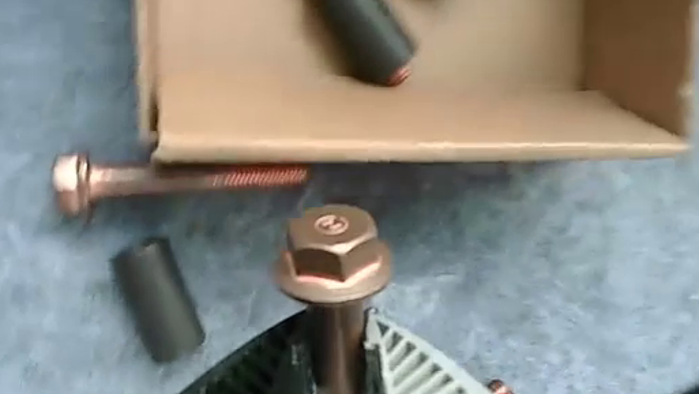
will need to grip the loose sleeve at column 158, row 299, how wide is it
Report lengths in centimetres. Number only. 1.8
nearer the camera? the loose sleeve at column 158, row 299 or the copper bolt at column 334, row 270 copper bolt
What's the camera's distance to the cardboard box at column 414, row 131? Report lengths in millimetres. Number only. 166
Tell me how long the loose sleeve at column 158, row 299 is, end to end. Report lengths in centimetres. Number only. 3.6
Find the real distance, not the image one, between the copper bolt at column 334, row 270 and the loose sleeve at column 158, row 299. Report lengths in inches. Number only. 3.8
